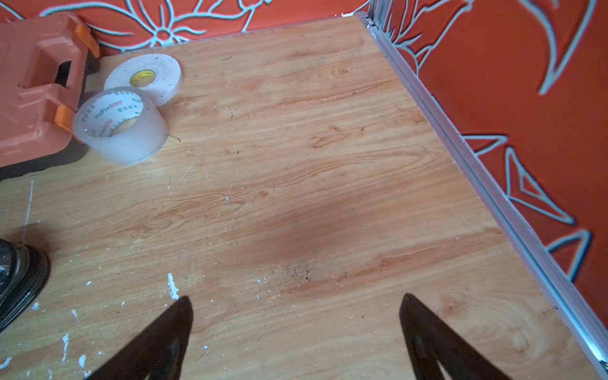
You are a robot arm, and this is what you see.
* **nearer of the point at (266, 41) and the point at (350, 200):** The point at (350, 200)
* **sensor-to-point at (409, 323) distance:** 4 in
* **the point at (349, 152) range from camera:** 12 in
